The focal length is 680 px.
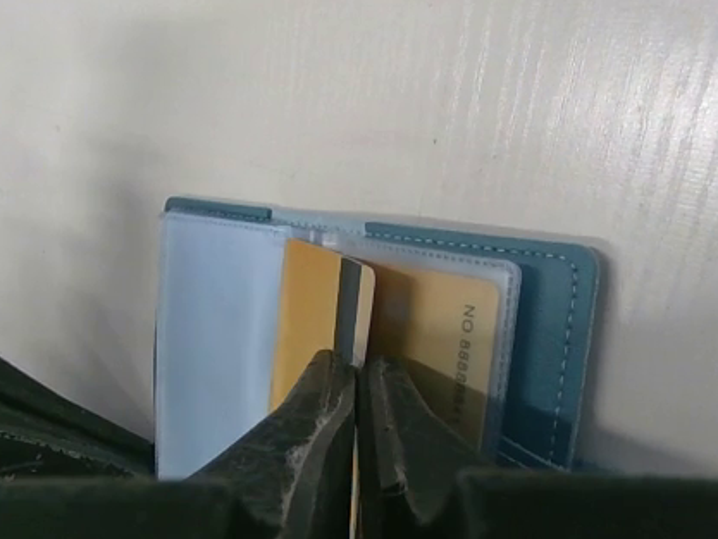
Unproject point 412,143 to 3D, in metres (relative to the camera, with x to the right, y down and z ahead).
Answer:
(0.013, -0.030, 0.163)

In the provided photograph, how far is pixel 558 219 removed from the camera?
0.452 feet

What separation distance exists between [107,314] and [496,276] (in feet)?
0.612

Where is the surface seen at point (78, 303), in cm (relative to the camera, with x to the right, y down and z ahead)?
(-11.8, 1.5, 28.6)

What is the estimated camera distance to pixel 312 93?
7.29 inches

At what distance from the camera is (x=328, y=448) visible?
90mm

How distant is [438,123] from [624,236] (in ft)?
0.168

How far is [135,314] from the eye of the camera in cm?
25.3

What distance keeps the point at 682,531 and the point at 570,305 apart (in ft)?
0.334

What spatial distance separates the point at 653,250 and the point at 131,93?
19.7 centimetres

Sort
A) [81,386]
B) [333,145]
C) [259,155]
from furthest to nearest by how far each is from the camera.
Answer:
[81,386] → [259,155] → [333,145]

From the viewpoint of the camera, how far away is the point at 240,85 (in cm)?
20.7

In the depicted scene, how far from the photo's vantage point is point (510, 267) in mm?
132

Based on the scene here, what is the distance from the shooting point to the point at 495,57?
0.483 ft

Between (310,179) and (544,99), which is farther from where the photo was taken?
(310,179)

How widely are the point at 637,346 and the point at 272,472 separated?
79 millimetres

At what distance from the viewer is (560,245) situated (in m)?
0.132

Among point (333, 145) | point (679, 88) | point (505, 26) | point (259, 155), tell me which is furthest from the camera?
point (259, 155)

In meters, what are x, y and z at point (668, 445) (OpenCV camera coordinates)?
(0.058, 0.033, 0.124)

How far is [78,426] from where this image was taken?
0.224 metres

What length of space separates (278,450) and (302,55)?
129 millimetres

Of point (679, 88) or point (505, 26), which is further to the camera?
point (505, 26)

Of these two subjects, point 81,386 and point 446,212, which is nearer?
point 446,212
